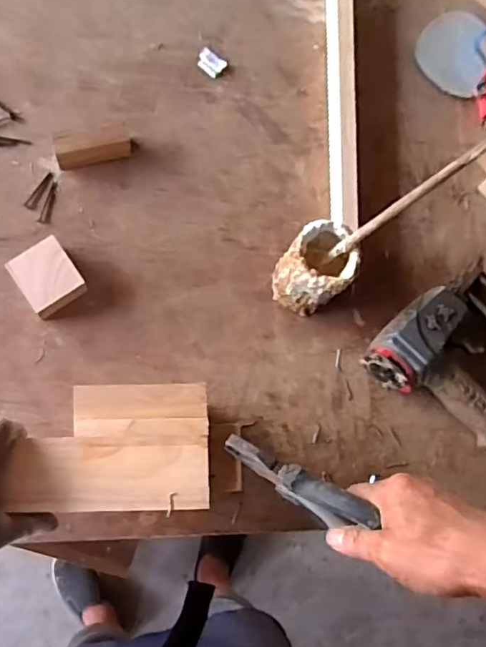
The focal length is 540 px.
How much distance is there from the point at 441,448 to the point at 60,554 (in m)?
0.760

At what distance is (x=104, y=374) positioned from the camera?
1.888ft

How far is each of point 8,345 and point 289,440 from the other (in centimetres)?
31.8

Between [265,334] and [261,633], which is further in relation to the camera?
[261,633]

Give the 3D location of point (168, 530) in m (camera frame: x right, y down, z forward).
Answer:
(-0.079, 0.220, 0.542)

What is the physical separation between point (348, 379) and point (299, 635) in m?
0.898

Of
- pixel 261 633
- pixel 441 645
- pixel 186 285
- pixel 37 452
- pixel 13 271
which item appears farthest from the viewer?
pixel 441 645

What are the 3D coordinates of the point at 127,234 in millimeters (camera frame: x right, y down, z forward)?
(-127, -92, 606)

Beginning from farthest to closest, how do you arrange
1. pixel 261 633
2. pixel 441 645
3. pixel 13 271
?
pixel 441 645
pixel 261 633
pixel 13 271

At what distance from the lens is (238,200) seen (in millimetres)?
637

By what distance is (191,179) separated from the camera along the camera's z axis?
63.2 centimetres

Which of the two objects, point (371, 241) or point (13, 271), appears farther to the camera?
point (371, 241)

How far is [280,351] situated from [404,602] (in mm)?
939

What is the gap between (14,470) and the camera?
1.382 feet

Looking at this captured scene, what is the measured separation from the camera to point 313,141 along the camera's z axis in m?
0.669

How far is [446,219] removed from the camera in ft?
2.211

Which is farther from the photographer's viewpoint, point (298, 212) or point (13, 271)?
point (298, 212)

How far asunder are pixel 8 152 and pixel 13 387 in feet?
0.830

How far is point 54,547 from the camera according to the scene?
0.984m

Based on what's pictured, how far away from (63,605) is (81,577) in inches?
3.35

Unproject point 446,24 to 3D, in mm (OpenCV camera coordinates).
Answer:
(213, -312, 707)

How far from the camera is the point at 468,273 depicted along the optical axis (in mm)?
637

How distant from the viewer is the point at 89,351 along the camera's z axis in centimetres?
58.3
